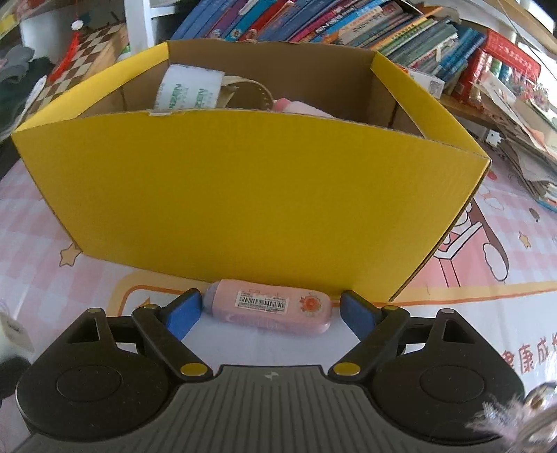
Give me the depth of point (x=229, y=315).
14.2 cm
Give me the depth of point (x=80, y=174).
10.2 cm
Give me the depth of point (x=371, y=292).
14.9 cm
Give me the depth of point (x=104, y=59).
30.8 cm
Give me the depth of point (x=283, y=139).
8.0 cm
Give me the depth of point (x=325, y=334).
14.6 cm
